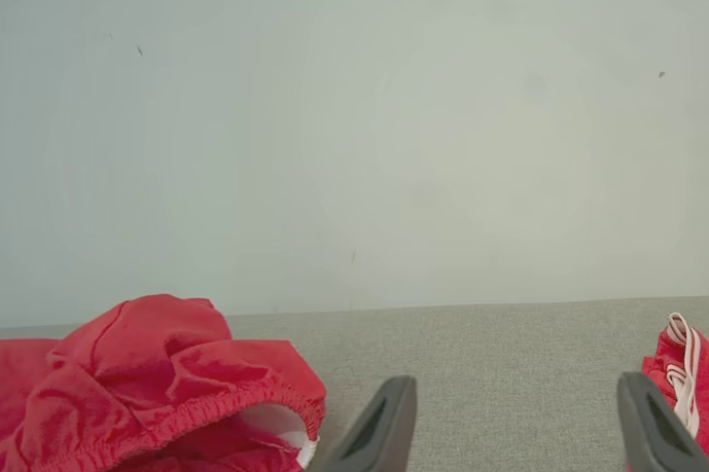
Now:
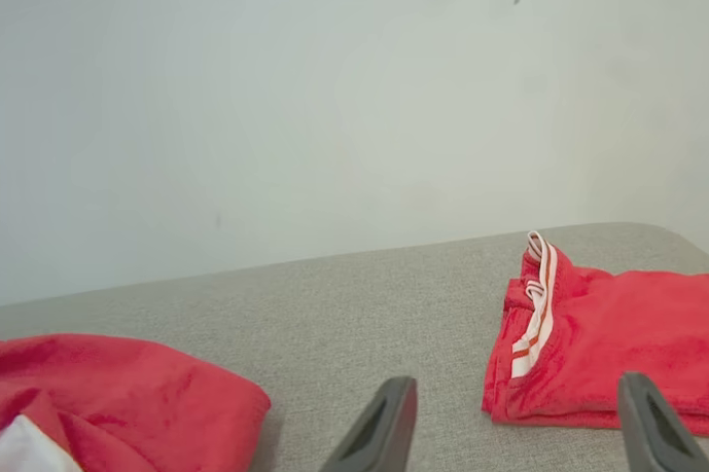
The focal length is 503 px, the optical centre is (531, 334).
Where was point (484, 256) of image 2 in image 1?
[611, 324]
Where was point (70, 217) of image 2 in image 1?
[228, 242]
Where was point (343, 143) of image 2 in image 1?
[477, 196]
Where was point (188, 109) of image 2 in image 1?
[345, 156]
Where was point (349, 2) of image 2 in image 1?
[502, 69]
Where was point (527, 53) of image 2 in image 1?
[665, 123]
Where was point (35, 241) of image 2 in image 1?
[195, 260]
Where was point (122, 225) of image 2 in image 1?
[271, 254]
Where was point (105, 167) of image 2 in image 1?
[265, 201]
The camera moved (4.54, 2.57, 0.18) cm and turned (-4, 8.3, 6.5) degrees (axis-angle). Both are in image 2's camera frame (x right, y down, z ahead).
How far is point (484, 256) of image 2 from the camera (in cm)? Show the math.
In image 1: (611, 324)
Lens distortion: small
Without the rotation = (611, 324) rotated by (4, -8.3, -6.5) degrees = (534, 284)
Disparity in x = 534 - 484 = 50 px
Pixels from centre = 534 - 531 = 3 px
Depth = (focal length · move right - pixels from centre · move ahead) / disparity = (503 · 4.54 - 3 · 0.18) / 50 = (2283.62 - 0.54) / 50 = 2283.08 / 50 = 45.7 cm
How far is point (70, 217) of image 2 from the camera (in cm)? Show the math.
In image 1: (228, 242)
Lens distortion: too large to triangulate
Estimated depth ≈ 55.6 cm
